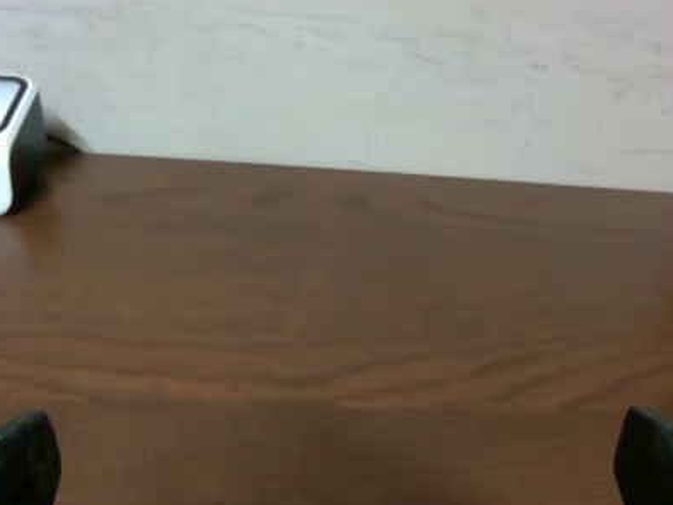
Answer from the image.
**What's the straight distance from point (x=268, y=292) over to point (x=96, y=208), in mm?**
Around 192 mm

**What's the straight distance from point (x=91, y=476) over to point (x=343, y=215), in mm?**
Around 318 mm

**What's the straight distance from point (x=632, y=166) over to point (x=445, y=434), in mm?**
Around 479 mm

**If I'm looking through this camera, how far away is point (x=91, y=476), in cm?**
Around 25.7 cm

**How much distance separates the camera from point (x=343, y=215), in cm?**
Around 51.6 cm

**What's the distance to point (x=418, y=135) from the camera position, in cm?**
Around 59.8 cm

